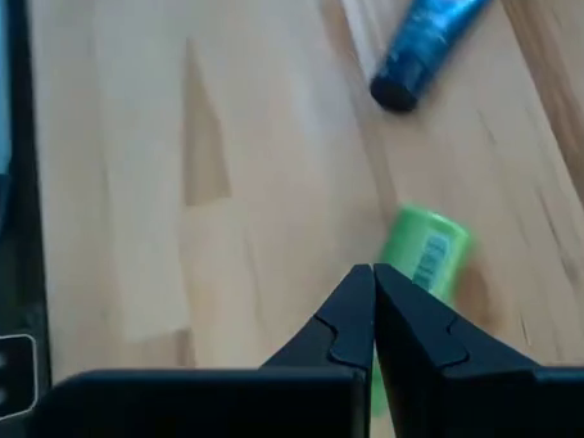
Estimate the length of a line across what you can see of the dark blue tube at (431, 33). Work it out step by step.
True size ≈ 2.9 cm
Edges: (407, 16), (451, 47)
Apparent size = √((451 - 407)² + (47 - 16)²) = 54 px
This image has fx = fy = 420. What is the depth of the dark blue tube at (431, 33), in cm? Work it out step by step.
Distance from the camera = focal length × true size / apparent size = 420 × 2.9 / 54 = 22.6 cm
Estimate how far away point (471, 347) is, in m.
0.063
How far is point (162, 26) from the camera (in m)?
0.282
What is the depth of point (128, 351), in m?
0.241
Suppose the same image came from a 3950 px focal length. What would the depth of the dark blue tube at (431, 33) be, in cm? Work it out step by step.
Distance from the camera = focal length × true size / apparent size = 3950 × 2.9 / 54 = 212.1 cm
